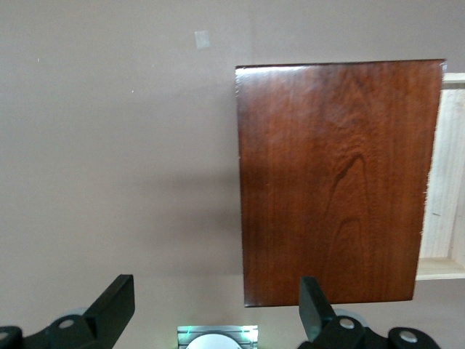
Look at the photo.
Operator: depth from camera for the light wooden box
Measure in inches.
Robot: around 19.8 in
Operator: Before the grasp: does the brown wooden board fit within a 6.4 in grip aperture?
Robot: no
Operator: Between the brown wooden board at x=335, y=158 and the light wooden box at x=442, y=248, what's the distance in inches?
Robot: around 12.5 in
